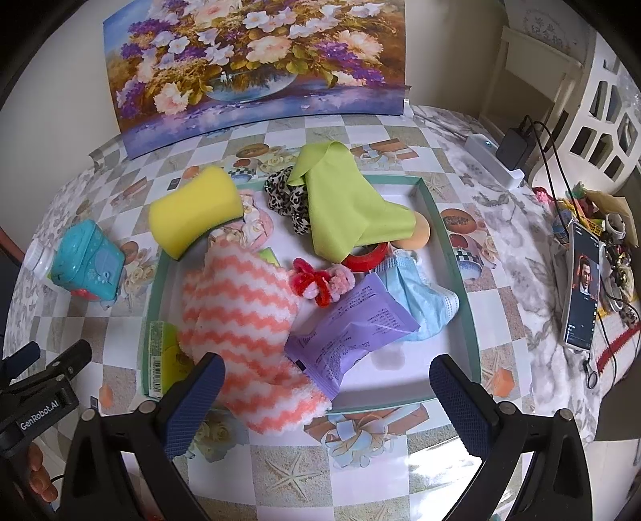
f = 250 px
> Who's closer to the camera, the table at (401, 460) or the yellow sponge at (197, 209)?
The table.
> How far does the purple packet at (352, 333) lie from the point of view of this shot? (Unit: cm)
17.8 cm.
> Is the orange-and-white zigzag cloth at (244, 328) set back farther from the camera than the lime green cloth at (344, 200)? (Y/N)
N.
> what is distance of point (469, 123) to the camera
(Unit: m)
0.389 m.
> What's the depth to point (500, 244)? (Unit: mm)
250 mm.
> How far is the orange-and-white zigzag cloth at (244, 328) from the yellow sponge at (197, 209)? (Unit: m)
0.129 m.
